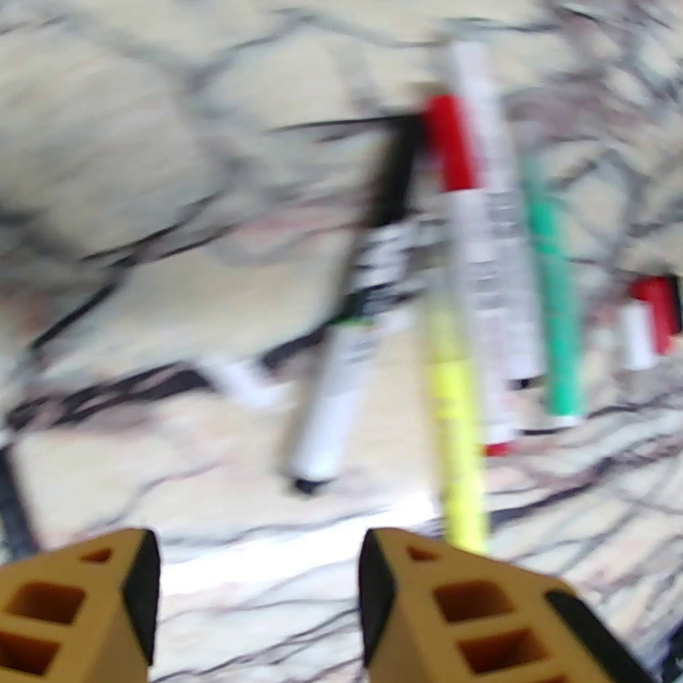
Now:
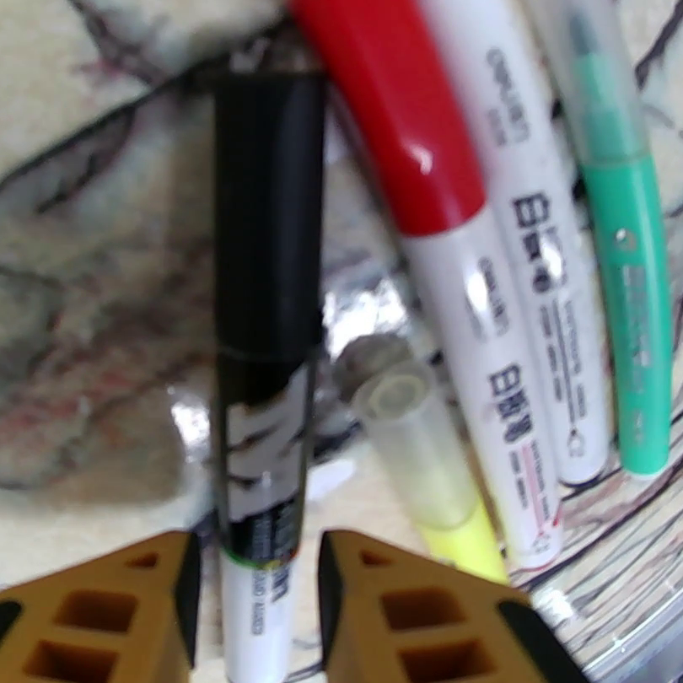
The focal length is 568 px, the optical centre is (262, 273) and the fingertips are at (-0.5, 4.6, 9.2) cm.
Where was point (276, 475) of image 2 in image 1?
[384, 265]
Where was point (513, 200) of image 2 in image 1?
[492, 193]
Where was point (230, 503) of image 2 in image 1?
[356, 280]
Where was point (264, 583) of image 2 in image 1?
[353, 342]
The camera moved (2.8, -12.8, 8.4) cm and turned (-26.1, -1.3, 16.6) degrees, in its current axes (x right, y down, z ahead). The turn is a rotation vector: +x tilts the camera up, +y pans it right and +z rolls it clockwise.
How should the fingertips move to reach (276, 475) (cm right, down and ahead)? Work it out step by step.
Match in image 1: (384, 265)
Lens distortion: small
Without the rotation = (384, 265) rotated by (26.1, 1.3, -16.6) degrees = (365, -57)
Disparity in y = -57 − 475 = -532 px
Pixels from centre = -57 − 273 = -330 px
Depth = (focal length × move down − pixels from centre × move ahead) / disparity = (568 × (-12.8) − (-330) × 8.4) / (-532) = (-7270.4 − (-2772)) / (-532) = -4498.4 / (-532) = 8.5 cm
Right of the camera ≈ 0.2 cm
Down from the camera ≈ 3.2 cm
Offset = (right, down, depth) − fingertips = (0.2, 3.2, 8.5) − (-0.5, 4.6, 9.2) = (0.7, -1.4, -0.7) cm
Would the fingertips close on that exact spot? maybe
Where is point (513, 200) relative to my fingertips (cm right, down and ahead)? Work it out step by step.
Match in image 1: (492, 193)
Lens distortion: too large to triangulate
Estimated depth ≈ 7.8 cm
Right of the camera ≈ 3.8 cm
Down from the camera ≈ -1.1 cm
Offset = (right, down, depth) − fingertips = (3.8, -1.1, 7.8) − (-0.5, 4.6, 9.2) = (4.3, -5.7, -1.4) cm
Would the fingertips close on that exact spot? no
